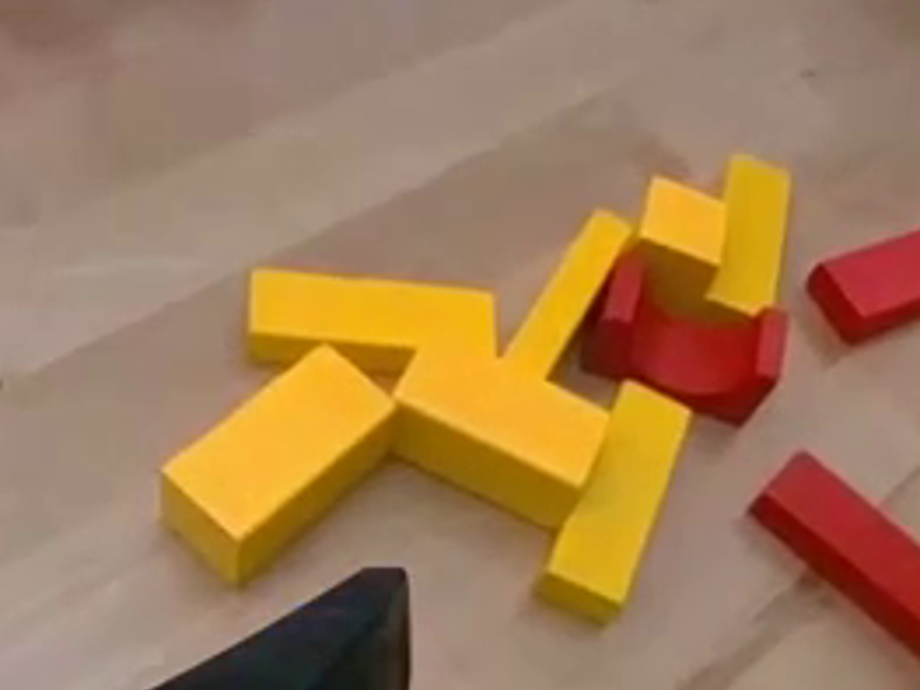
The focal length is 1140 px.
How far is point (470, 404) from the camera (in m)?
0.326
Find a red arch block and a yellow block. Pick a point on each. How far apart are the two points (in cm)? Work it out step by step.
Red arch block: at (708, 362), depth ≈ 38.1 cm
Yellow block: at (281, 460), depth ≈ 30.2 cm
Offset in the image plane ≈ 12.7 cm
Depth offset = 38.1 - 30.2 = 7.9 cm
Distance = sqrt(offset in the image plane^2 + depth offset^2) = sqrt(12.7^2 + 7.9^2) = 15.0 cm
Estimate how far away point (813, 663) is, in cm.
34.8
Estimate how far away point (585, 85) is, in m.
0.447
